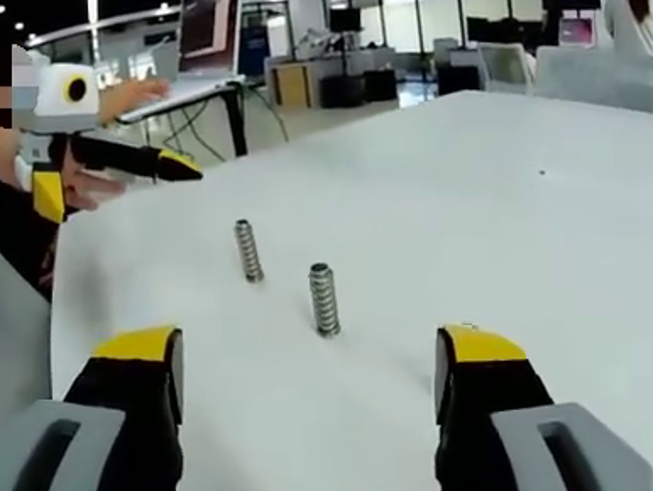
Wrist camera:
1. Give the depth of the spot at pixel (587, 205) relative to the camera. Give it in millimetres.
341 millimetres from the camera.
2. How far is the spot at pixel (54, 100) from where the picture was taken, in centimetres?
The camera is 19.1 centimetres from the spot at pixel (54, 100).
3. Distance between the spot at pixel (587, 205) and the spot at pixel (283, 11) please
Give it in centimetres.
It's about 582.1 centimetres.
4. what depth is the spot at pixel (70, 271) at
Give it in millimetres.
Around 356 millimetres.
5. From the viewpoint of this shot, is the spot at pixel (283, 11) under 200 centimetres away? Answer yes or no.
No
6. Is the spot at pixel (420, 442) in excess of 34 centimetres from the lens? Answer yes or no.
No
